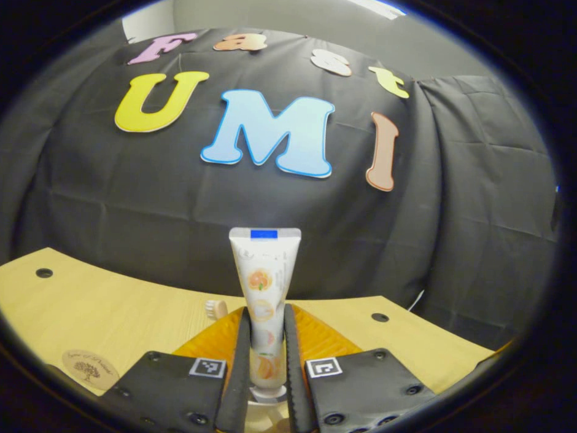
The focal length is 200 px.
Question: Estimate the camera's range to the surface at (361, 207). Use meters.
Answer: 0.685 m

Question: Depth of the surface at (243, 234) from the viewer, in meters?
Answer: 0.104 m

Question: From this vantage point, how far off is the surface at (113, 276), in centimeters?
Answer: 36.5 cm

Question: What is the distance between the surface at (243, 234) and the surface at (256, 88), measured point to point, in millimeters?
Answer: 718 mm

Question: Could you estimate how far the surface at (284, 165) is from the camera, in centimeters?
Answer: 60.1 cm

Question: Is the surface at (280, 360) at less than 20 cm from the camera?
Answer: yes

